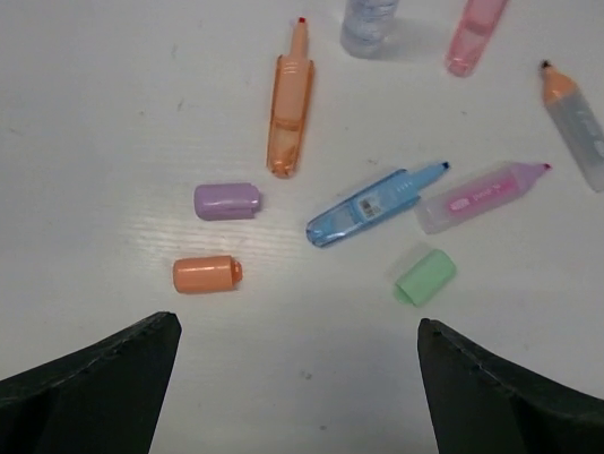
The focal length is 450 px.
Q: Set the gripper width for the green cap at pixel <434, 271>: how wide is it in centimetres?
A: 2.3
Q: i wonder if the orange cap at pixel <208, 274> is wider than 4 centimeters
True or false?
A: false
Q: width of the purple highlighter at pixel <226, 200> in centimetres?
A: 2.5
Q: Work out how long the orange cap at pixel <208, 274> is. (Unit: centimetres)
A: 4.7
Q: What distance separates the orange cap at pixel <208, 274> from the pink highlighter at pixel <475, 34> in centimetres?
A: 25.5
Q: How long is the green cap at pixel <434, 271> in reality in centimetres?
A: 4.6
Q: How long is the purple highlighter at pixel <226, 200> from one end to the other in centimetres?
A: 4.5
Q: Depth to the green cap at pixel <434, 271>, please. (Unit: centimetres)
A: 30.7
